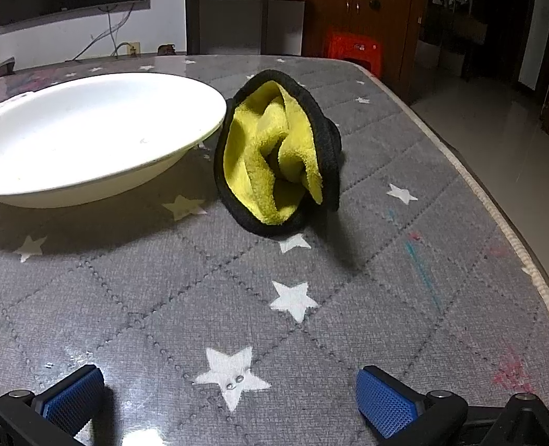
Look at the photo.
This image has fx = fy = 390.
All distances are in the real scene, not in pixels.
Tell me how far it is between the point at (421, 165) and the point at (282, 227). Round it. The real-world distance between the point at (421, 165) and the point at (282, 227) is approximately 0.17 metres.
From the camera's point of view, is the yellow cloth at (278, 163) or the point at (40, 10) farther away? Looking at the point at (40, 10) and the yellow cloth at (278, 163), the one further back is the point at (40, 10).
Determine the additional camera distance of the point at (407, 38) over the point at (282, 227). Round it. The extra depth of the point at (407, 38) over the point at (282, 227) is 2.00 metres.
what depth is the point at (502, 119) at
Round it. The photo places the point at (502, 119) at a depth of 2.99 metres.
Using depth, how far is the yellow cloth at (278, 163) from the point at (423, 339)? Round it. distance from the yellow cloth at (278, 163) to the point at (423, 339) is roughly 0.13 metres
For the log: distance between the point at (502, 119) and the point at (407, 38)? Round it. Taking depth into account, the point at (502, 119) and the point at (407, 38) are 1.41 metres apart.
